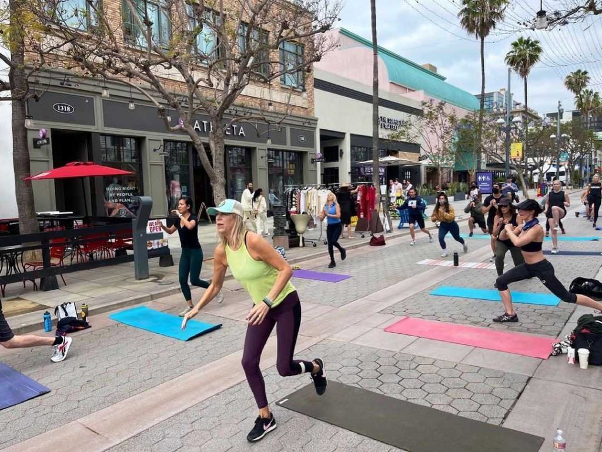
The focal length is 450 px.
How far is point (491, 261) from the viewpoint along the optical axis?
415 inches

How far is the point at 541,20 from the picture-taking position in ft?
22.3

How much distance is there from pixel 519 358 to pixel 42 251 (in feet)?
26.7

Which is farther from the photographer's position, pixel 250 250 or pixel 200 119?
pixel 200 119

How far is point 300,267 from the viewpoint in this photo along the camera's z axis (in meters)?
10.9

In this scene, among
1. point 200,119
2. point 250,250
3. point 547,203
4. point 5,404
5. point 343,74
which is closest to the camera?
point 250,250

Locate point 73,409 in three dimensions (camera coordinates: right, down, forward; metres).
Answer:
(-2.07, 1.67, 4.09)

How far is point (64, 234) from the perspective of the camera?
846 centimetres

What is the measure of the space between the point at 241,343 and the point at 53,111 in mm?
12596

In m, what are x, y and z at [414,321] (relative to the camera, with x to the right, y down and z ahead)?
(1.55, 1.31, 6.20)

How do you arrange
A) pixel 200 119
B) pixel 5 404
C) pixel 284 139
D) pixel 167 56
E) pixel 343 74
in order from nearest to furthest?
1. pixel 5 404
2. pixel 167 56
3. pixel 200 119
4. pixel 284 139
5. pixel 343 74

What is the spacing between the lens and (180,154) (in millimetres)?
19734

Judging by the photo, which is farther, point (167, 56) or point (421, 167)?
point (421, 167)

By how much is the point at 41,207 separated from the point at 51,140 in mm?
2409

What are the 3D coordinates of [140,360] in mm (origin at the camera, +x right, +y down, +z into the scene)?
(-1855, 1559, 5223)

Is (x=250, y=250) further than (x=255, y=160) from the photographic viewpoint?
No

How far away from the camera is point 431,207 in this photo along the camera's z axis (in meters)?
28.1

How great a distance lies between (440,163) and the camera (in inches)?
1284

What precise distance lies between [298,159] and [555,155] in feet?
117

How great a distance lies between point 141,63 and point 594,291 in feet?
31.4

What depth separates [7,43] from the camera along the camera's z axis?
9.57m

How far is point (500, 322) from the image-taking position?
5.93 m

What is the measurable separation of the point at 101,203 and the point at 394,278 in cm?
1162
